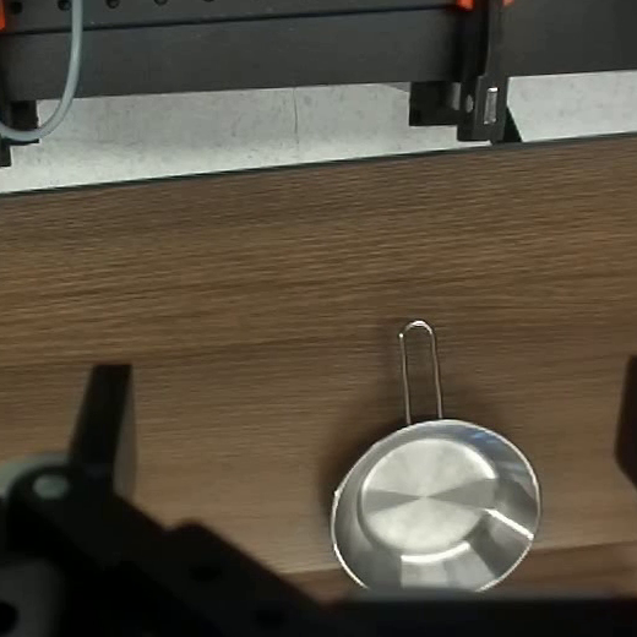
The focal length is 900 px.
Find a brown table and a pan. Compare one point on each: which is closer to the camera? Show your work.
Brown table: pixel (221, 259), depth ≈ 54.9 cm
Pan: pixel (435, 510), depth ≈ 61.3 cm
Depths: 54.9 < 61.3
Closer to the camera: brown table
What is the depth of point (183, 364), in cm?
57.1
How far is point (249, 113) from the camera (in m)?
1.183
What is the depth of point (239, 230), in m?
0.544
